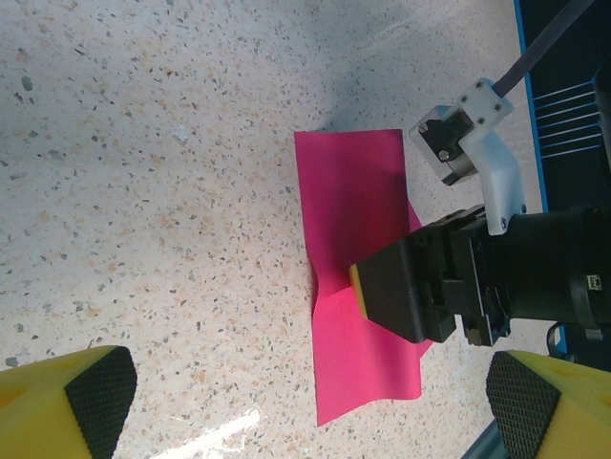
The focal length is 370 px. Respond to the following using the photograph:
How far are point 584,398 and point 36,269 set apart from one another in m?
0.170

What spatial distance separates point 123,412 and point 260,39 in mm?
215

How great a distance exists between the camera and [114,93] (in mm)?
167

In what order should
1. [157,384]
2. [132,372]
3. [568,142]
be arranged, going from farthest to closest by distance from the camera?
[568,142] > [157,384] > [132,372]

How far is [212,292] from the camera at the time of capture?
19.0 centimetres

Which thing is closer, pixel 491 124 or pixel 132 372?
pixel 132 372

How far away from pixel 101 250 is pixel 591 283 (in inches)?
8.30

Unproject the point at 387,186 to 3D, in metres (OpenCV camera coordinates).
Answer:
(0.063, -0.032, 0.285)

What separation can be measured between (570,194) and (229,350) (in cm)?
70.4

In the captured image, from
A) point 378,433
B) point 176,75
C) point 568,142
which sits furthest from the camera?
point 568,142

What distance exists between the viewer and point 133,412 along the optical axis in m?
0.158

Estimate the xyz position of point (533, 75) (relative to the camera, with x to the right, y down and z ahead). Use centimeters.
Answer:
(43.1, -29.1, 69.6)

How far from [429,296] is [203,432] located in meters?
0.133

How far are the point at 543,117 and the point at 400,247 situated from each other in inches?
25.98

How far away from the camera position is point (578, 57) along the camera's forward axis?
25.36 inches

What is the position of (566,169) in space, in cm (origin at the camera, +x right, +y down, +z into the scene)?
(47.0, -10.6, 66.2)

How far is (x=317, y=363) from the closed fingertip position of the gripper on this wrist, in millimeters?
151

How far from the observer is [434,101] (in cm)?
39.0

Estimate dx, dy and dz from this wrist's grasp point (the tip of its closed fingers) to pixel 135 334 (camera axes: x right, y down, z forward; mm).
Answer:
(-76, 12, 69)

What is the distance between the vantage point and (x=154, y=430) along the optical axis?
16.3cm

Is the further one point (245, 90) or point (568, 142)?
point (568, 142)

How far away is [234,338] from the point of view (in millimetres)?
196

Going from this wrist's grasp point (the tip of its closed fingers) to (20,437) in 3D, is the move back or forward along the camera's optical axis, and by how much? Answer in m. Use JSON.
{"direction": "back", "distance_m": 0.034}

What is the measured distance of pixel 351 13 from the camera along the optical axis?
301 mm

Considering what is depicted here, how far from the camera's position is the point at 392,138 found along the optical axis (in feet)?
0.965

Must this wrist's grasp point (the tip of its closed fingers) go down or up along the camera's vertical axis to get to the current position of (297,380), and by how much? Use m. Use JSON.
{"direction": "down", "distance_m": 0.056}

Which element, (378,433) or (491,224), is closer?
(491,224)
